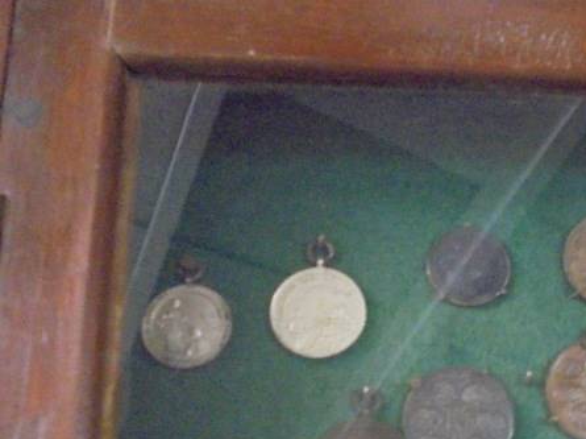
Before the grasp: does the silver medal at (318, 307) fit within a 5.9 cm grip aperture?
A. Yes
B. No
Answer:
A.
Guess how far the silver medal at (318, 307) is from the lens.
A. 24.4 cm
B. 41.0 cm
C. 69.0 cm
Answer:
C.
